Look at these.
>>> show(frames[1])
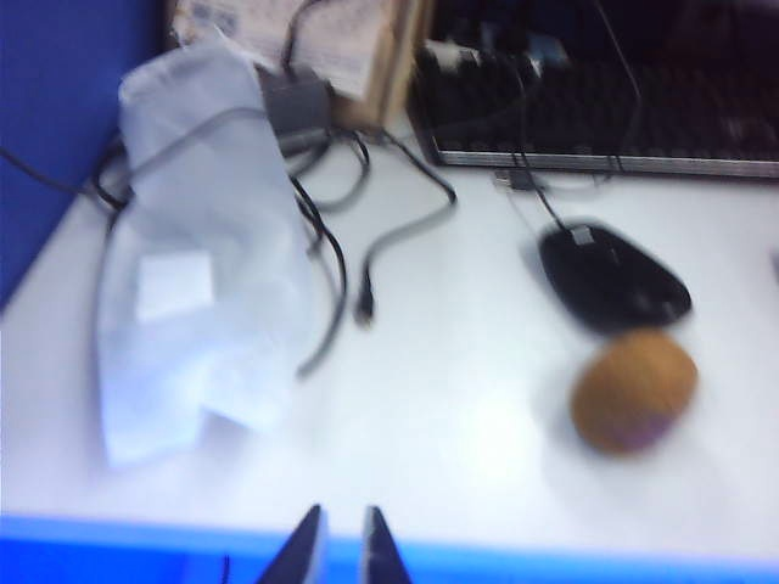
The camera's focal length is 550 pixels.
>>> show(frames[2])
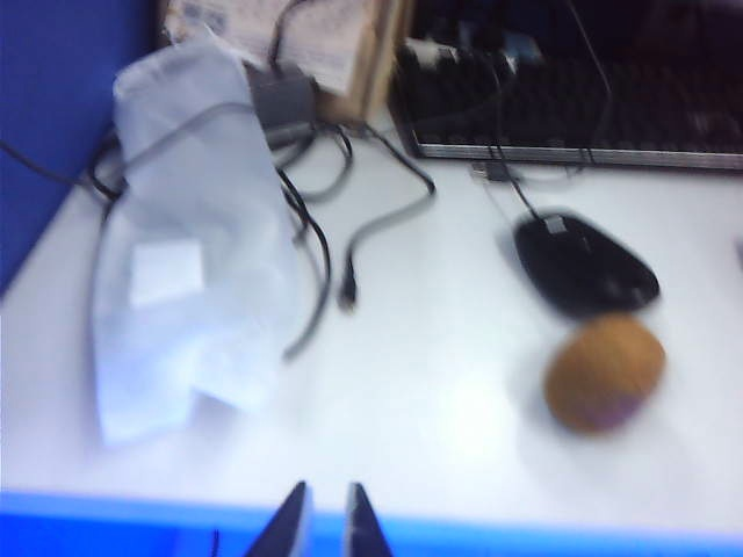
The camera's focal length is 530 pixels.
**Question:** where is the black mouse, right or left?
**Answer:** right

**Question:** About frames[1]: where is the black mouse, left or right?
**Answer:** right

